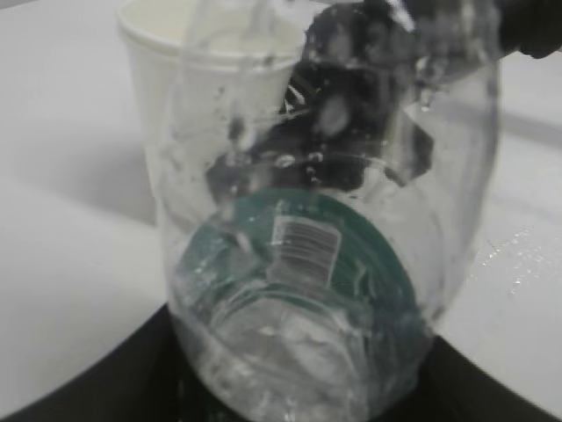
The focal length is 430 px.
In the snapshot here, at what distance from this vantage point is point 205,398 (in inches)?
2.75

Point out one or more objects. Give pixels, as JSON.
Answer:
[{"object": "bottle", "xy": [307, 265]}]
